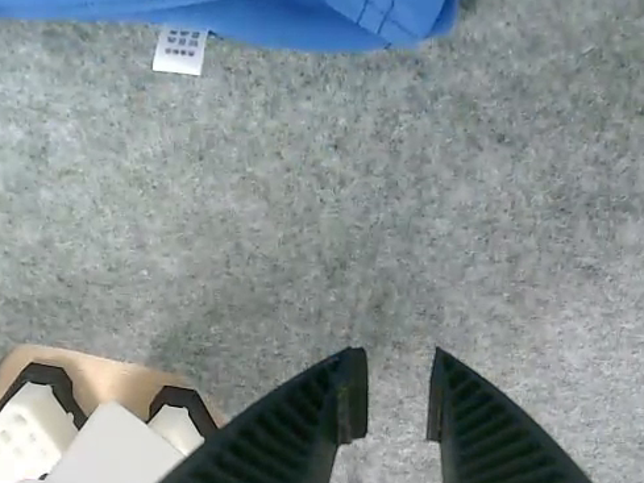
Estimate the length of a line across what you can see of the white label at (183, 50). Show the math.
Real span ≈ 1.5 cm
Endpoints: (155, 47), (203, 53)
Span in pixels = √((203 − 155)² + (53 − 47)²) = 48 px
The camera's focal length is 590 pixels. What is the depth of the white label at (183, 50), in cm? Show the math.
Depth = focal length × real span / span in pixels = 590 × 1.5 / 48 = 18.4 cm
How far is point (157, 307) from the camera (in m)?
0.23
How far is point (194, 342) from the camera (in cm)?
23.8
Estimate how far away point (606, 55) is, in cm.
19.3
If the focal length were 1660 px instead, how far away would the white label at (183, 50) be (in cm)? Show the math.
Depth = focal length × real span / span in pixels = 1660 × 1.5 / 48 = 51.9 cm
